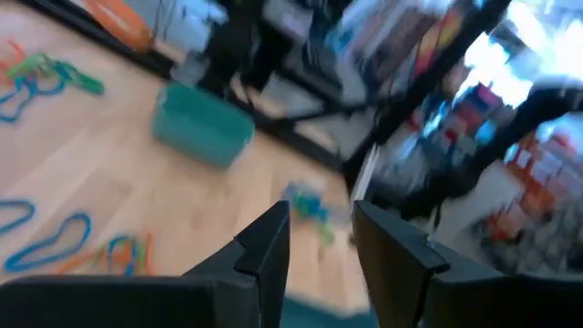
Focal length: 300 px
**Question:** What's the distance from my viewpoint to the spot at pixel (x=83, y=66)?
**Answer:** The spot at pixel (x=83, y=66) sits about 47.7cm away.

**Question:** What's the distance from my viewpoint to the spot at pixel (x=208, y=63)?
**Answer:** The spot at pixel (x=208, y=63) sits about 58.5cm away.

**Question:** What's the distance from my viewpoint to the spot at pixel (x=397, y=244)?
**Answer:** The spot at pixel (x=397, y=244) sits about 7.1cm away.

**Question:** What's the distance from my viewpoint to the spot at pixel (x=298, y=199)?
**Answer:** The spot at pixel (x=298, y=199) sits about 52.4cm away.

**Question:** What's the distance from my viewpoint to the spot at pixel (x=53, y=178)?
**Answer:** The spot at pixel (x=53, y=178) sits about 31.9cm away.

